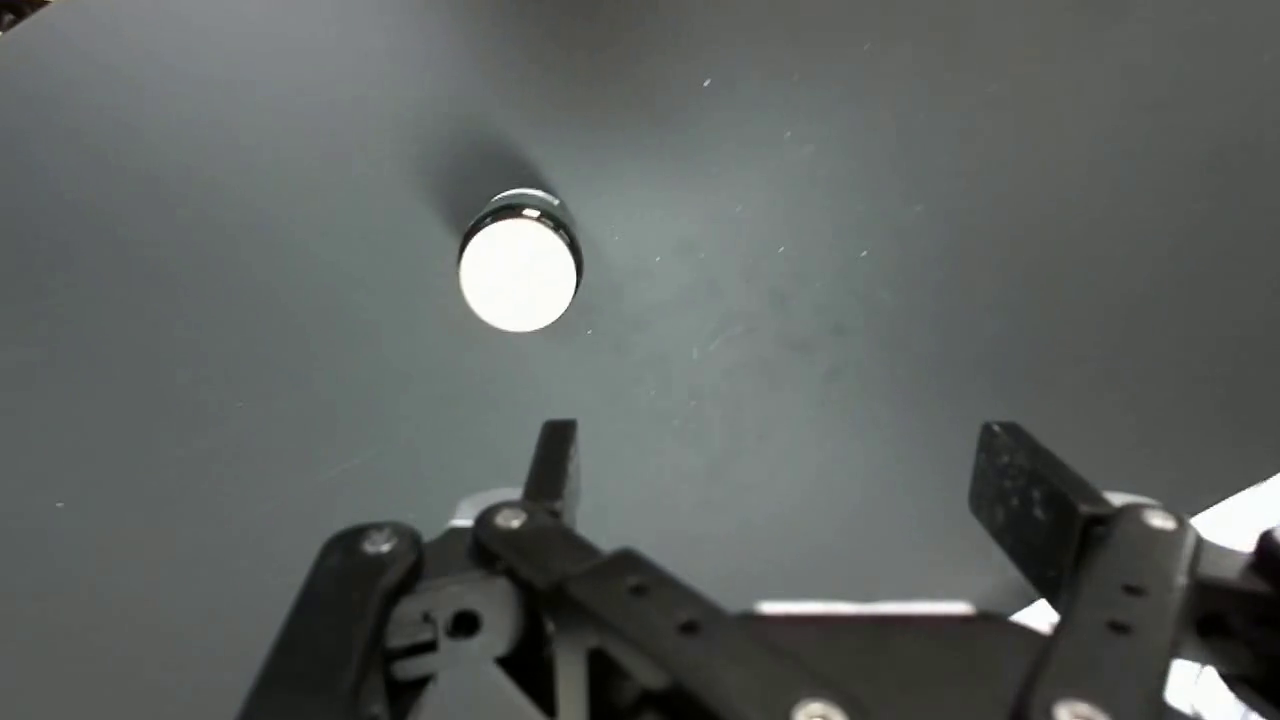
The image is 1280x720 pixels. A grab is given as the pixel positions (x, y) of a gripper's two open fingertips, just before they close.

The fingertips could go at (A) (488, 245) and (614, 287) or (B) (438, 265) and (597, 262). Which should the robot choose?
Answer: B

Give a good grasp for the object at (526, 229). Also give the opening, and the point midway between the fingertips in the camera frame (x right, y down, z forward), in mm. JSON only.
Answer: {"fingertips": [[442, 245], [592, 279]], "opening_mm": 79, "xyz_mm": [-65, -52, 381]}

